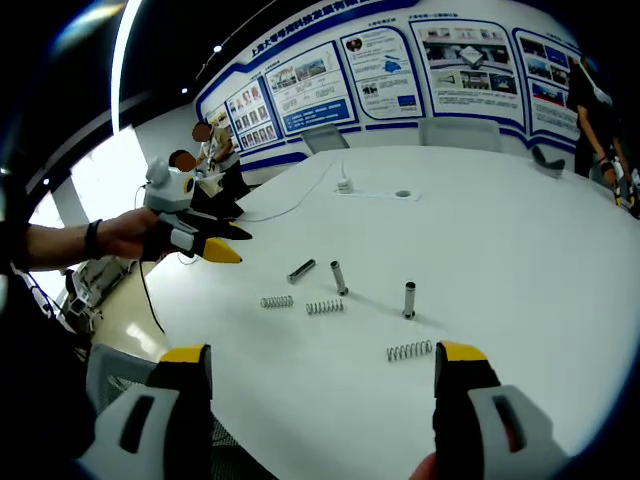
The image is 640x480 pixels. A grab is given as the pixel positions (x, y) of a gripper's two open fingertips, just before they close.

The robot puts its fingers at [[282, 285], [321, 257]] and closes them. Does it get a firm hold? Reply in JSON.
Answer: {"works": true}

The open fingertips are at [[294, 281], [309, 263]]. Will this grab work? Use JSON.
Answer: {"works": false, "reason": "finger_hits_object"}

